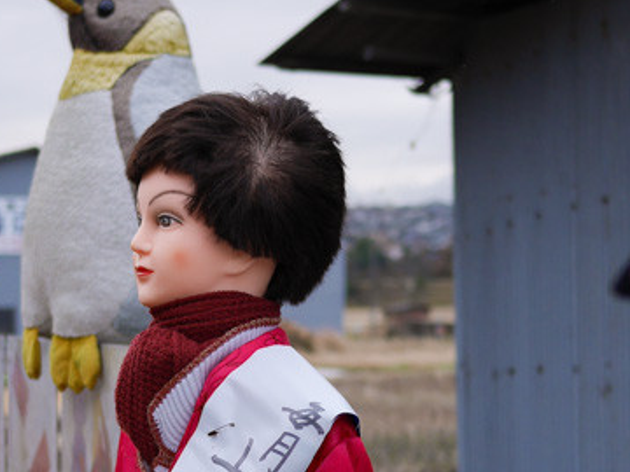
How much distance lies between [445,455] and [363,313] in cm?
4811

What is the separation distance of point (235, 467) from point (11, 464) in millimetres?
1723

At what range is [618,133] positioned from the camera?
12.8 ft

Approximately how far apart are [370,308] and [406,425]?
40.7m

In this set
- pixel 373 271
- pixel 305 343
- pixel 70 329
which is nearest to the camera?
pixel 70 329

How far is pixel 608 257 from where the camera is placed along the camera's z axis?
396cm

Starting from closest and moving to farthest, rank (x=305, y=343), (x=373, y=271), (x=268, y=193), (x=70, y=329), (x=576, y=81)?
(x=268, y=193) → (x=70, y=329) → (x=576, y=81) → (x=305, y=343) → (x=373, y=271)

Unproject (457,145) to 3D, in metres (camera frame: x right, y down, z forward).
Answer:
(0.56, -0.35, 4.66)

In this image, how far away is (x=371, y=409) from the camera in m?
17.2

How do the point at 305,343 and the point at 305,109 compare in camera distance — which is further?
the point at 305,343

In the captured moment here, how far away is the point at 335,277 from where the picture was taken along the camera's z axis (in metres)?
31.4

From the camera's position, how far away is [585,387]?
401cm

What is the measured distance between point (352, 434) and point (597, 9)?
8.92 feet

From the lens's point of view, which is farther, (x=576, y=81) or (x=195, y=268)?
(x=576, y=81)

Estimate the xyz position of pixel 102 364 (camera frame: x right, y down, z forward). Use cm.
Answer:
(-45, 27, 240)

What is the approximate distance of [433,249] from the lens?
65064 mm

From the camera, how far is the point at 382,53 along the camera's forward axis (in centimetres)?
467

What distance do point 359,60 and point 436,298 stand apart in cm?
5326

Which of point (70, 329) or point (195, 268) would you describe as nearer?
point (195, 268)

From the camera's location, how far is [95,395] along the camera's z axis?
2448 millimetres

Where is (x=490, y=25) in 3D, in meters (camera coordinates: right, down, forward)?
(0.66, -0.79, 4.50)

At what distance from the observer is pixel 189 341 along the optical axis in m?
1.73

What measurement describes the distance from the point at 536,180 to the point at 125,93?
84.7 inches
